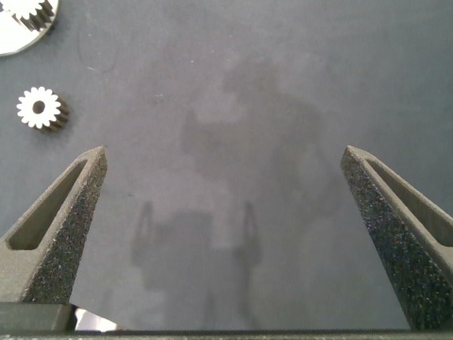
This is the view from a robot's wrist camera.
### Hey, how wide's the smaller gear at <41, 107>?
0.046 m

